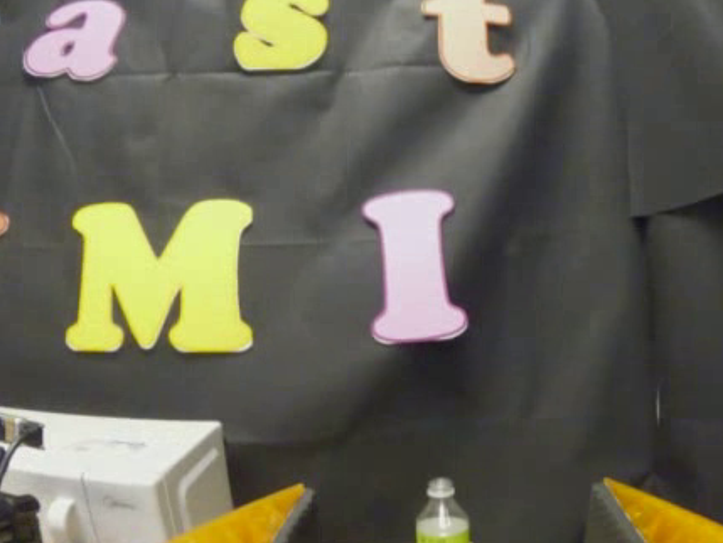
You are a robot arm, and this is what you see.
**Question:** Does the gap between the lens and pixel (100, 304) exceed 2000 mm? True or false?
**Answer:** false

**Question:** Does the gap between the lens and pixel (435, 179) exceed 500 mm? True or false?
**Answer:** true

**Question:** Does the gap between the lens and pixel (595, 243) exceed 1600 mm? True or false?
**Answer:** false

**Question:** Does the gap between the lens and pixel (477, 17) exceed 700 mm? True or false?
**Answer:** true

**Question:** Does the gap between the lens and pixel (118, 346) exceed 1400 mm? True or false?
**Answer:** false

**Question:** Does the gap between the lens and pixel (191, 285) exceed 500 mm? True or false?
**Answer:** true

